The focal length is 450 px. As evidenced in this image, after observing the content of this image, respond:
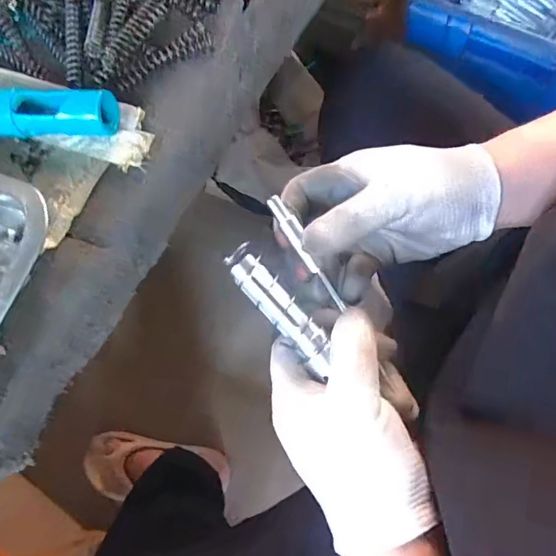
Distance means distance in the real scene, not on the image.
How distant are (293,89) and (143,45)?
58.4 cm

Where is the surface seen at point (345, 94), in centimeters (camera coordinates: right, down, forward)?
(14.8, -40.5, 98.6)

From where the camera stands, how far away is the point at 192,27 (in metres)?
0.321

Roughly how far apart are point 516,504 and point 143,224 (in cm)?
25.5

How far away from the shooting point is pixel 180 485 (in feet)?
1.958

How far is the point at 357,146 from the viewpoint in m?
1.059

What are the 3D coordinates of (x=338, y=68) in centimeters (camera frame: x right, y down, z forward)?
(12.8, -44.2, 94.6)

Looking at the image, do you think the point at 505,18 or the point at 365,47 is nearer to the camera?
the point at 505,18

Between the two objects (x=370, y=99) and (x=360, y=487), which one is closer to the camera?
(x=360, y=487)

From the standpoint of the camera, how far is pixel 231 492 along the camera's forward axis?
31.29 inches

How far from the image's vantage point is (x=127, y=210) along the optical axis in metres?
0.294

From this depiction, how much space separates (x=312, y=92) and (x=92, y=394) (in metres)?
0.684

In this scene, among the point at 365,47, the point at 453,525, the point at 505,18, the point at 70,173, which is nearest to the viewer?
the point at 453,525

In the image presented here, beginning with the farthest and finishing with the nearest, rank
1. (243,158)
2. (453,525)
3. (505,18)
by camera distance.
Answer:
(243,158), (505,18), (453,525)

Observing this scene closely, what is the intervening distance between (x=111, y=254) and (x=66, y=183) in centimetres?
6.1

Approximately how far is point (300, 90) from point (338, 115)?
19.1 cm

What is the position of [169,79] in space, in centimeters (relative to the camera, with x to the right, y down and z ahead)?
(-7.7, -14.2, 32.0)

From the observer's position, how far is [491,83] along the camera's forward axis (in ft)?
1.975

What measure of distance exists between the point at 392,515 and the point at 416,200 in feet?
0.524

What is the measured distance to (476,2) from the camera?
677 mm

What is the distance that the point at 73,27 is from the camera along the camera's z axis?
328 mm

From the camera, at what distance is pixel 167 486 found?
57.6 cm

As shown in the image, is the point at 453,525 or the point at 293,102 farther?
the point at 293,102
